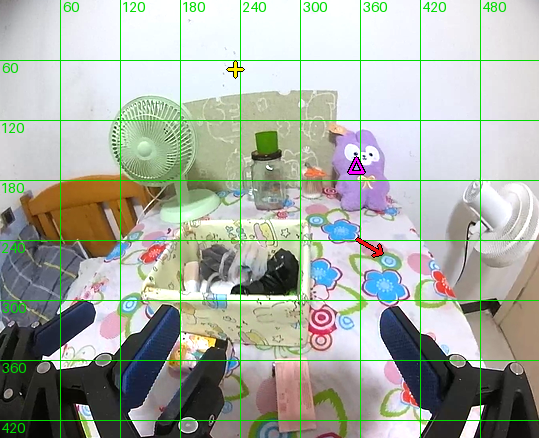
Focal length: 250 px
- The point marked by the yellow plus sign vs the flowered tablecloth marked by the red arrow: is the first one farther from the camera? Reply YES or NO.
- YES
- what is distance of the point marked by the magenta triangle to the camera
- About 55.4 cm.
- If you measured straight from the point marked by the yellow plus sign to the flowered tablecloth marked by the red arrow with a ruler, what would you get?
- Roughly 57.3 cm.
